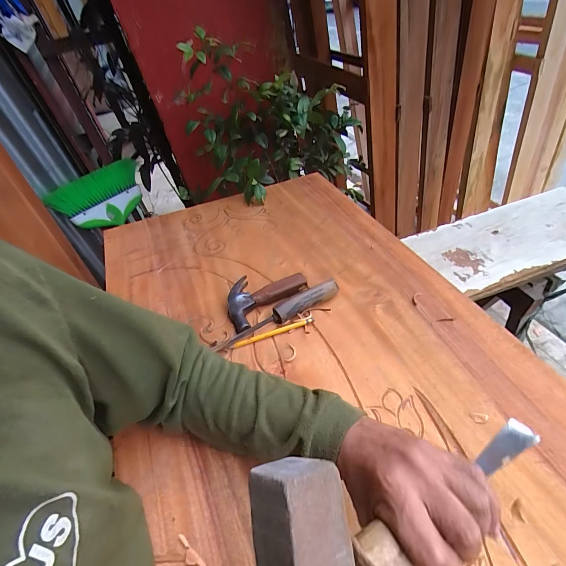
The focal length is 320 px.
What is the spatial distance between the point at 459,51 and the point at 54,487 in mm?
1325

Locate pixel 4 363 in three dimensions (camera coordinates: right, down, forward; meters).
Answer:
(-0.165, 0.047, 0.189)

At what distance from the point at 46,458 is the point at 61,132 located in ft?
3.794

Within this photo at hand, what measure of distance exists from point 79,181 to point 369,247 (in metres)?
1.031

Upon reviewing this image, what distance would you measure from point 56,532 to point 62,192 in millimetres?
1174

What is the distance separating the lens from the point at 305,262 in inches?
25.41

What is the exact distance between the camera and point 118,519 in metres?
0.270

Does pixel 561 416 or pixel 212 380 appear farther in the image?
pixel 561 416

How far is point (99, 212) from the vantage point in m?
1.160

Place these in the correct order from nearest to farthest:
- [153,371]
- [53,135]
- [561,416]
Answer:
[153,371], [561,416], [53,135]

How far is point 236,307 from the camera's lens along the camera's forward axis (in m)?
0.542

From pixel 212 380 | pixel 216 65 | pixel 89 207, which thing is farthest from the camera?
pixel 89 207

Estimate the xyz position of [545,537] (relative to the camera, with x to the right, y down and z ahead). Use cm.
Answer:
(26.7, 26.0, 32.6)

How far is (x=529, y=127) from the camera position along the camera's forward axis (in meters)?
1.272

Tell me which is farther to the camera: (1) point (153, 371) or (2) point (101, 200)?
(2) point (101, 200)

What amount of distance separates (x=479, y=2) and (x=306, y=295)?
1012 millimetres

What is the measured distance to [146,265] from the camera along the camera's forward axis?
67.8 cm

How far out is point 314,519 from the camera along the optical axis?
0.604 ft

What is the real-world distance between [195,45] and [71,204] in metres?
0.695

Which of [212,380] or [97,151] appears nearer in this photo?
[212,380]

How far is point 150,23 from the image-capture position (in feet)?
2.543

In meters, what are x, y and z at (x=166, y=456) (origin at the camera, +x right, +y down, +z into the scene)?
(-0.148, 0.221, 0.406)

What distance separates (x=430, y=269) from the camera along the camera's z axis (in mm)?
606
